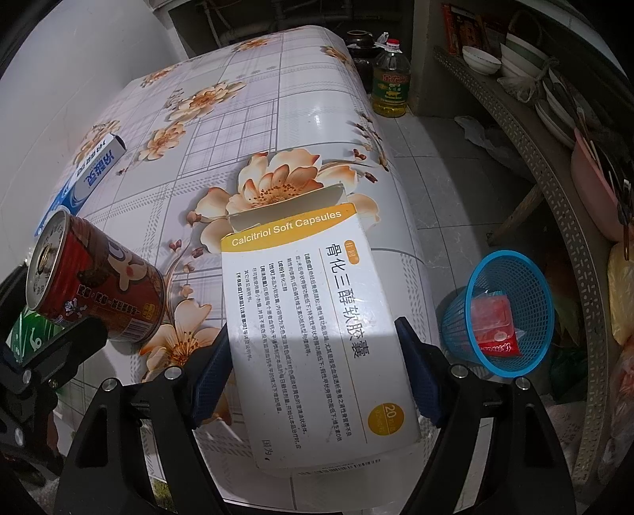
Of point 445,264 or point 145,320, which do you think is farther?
point 445,264

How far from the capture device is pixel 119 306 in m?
0.104

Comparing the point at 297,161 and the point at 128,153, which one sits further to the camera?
the point at 128,153

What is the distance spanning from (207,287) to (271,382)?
0.085 meters

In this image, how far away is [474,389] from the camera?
0.193 ft

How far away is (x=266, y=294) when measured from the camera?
104mm

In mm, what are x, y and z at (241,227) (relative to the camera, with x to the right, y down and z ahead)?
(-38, -18, 123)

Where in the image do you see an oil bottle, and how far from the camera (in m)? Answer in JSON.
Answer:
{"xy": [390, 79], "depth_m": 0.705}

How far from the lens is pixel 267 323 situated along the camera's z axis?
99 millimetres

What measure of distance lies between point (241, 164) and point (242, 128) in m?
0.057

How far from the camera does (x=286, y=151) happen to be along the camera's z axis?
0.601 feet

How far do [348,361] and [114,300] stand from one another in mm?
125

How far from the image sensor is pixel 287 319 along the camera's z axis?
0.323 ft

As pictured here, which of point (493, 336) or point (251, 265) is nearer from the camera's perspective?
point (251, 265)

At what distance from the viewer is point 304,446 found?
7.6 cm

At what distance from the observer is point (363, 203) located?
0.513 ft

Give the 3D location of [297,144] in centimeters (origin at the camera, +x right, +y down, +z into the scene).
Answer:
(-1.4, -9.7, 18.5)

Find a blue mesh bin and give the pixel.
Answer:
(507, 313)

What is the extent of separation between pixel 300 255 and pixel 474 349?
40.0 cm

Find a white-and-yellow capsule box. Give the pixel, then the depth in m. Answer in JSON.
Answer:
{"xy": [313, 317], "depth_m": 0.097}
